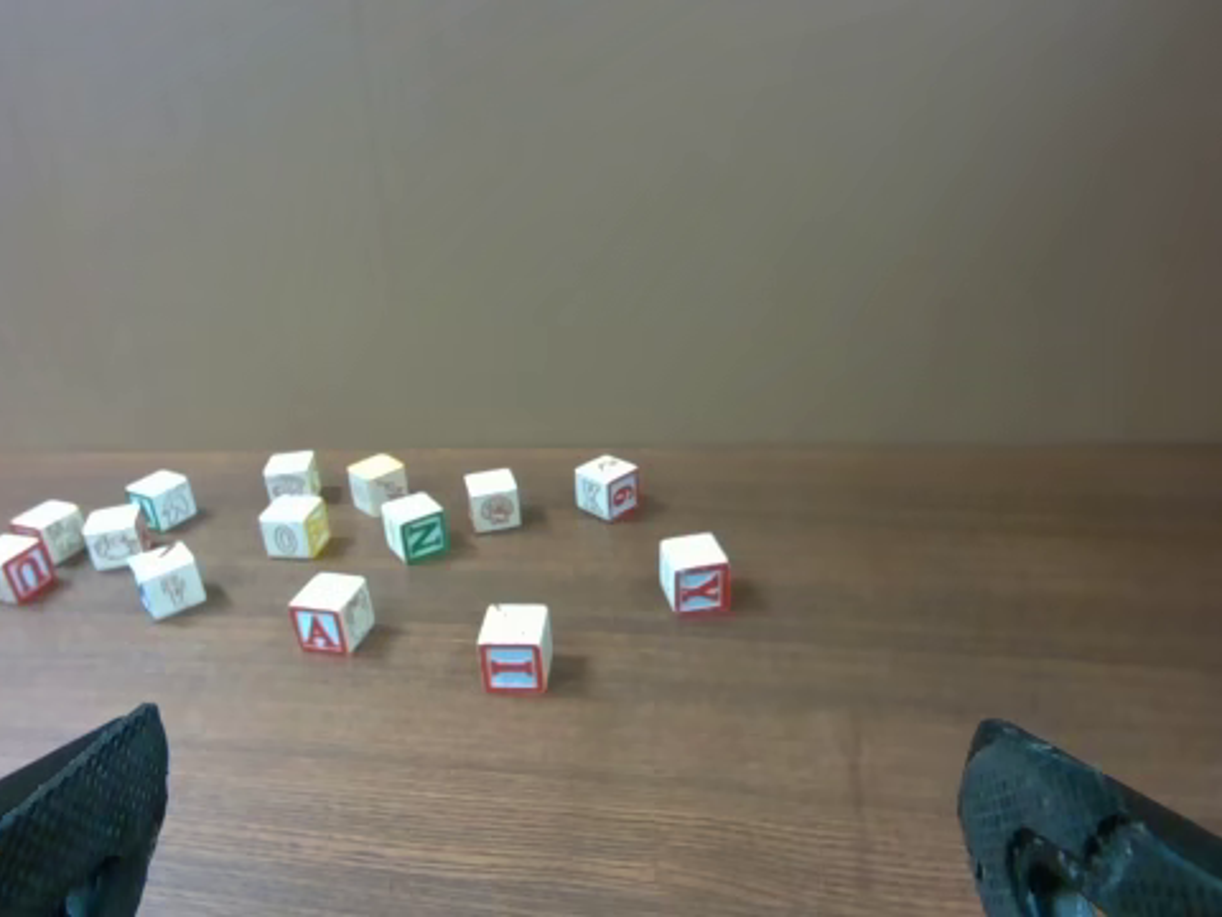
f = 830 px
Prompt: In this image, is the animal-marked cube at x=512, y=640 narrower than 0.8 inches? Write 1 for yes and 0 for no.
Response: 0

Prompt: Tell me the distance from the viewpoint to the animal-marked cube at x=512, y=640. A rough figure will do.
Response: ~15 inches

